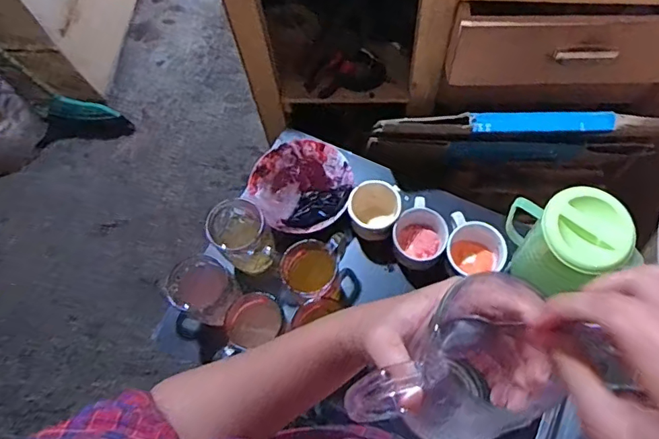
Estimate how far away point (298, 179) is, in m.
0.756
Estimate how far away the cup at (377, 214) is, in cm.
77.5
